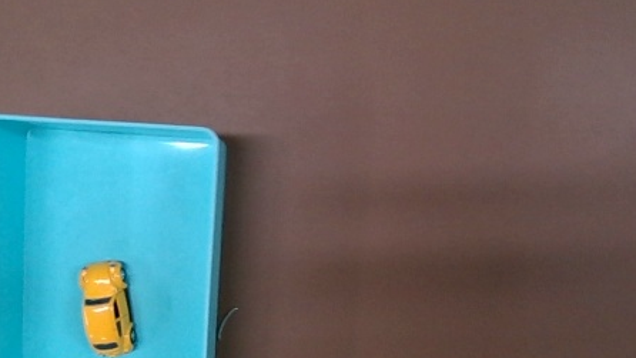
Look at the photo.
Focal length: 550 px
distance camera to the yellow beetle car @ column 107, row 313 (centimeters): 58.0
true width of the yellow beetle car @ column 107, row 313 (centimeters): 4.6
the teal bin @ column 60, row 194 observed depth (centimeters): 60.9
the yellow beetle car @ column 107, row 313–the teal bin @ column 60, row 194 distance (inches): 5.6
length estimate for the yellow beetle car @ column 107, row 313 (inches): 4.1
